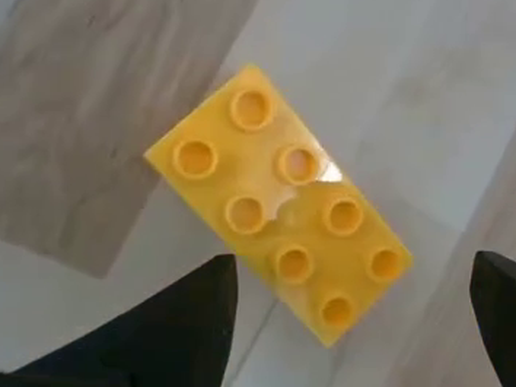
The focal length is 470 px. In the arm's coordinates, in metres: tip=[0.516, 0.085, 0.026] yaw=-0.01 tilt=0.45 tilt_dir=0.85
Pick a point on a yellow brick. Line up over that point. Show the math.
Yellow brick: pixel (279, 225)
Going straight down, the gripper lands at: (351, 271)
Gap right in the picture ≈ -0.017 m
Gap up in the picture ≈ 0.012 m
Picture right, in the arm's axes = (cos(yaw), sin(yaw)) = (cos(-0.01), sin(-0.01)) = (1.000, -0.010)
Picture up, in the arm's axes = (-sin(yaw), cos(yaw)) = (0.010, 1.000)
Move = gap right · picture right + gap up · picture up = -0.017 · (1.000, -0.010) + 0.012 · (0.010, 1.000) = (-0.017, 0.012) m
Goal = tip + move = (0.516, 0.085) + (-0.017, 0.012) = (0.499, 0.097) m
Distance to move = √((-0.017)² + 0.012²) = 0.021 m
Lined up before moving (within 0.02 m)? 0.021 ≥ 0.02, so no
